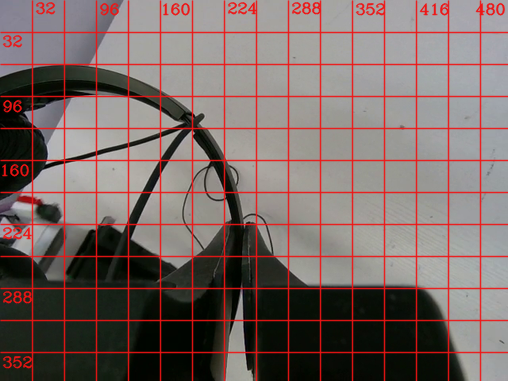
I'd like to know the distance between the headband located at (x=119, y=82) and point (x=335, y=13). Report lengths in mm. 484 mm
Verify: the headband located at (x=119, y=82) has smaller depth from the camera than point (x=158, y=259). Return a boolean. true
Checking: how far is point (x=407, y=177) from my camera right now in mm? 397 mm
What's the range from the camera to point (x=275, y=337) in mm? 32 mm
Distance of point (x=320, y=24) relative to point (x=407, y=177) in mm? 286 mm
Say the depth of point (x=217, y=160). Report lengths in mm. 126 mm
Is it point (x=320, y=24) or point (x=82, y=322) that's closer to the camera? point (x=82, y=322)
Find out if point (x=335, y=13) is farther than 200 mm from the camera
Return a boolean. true
